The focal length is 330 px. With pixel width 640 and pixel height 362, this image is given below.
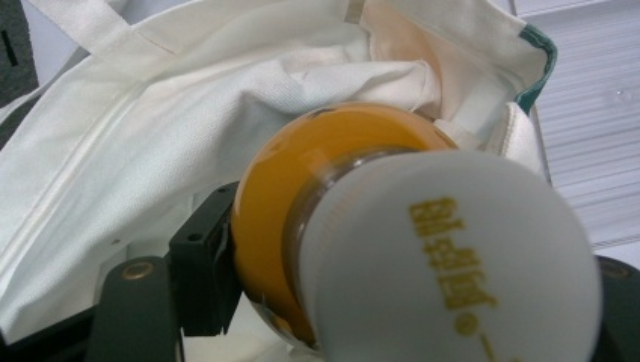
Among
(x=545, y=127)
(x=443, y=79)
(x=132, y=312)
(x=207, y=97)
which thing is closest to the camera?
(x=132, y=312)

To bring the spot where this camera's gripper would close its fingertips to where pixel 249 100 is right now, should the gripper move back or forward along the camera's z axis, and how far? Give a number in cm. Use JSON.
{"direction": "forward", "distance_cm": 3.1}

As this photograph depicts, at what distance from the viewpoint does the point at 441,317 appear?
0.180 ft

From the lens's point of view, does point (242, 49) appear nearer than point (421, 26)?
No

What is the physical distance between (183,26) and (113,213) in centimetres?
9.4

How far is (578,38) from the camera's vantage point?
9.58 inches

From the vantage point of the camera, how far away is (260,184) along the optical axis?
90mm

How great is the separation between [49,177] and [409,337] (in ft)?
0.682

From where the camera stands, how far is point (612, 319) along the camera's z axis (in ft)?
0.210

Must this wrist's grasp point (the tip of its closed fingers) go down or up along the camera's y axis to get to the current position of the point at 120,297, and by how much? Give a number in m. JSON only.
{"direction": "down", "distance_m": 0.017}

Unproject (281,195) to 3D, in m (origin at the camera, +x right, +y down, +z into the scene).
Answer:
(-0.010, 0.004, 0.088)

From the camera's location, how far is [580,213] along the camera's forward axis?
24.7cm

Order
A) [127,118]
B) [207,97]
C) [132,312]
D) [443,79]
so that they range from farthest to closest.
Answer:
[443,79]
[127,118]
[207,97]
[132,312]

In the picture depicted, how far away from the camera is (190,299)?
8.4cm

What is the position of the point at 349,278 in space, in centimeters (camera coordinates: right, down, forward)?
(0.5, 1.7, 5.7)

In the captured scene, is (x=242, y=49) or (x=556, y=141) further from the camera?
(x=556, y=141)

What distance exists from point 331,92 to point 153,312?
121 mm

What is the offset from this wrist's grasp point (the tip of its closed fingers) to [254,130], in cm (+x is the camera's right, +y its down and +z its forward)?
(-4.1, -3.2, 4.3)

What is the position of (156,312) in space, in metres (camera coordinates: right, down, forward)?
(-0.032, 0.026, 0.064)

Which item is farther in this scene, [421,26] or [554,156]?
[554,156]

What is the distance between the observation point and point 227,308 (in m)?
0.091

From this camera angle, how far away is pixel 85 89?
0.548ft

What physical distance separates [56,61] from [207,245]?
228 millimetres

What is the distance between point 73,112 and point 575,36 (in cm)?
33.7

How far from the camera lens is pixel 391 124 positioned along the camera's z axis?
0.092 meters

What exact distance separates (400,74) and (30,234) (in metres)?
0.226

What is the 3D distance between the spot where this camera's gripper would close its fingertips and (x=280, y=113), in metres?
0.063
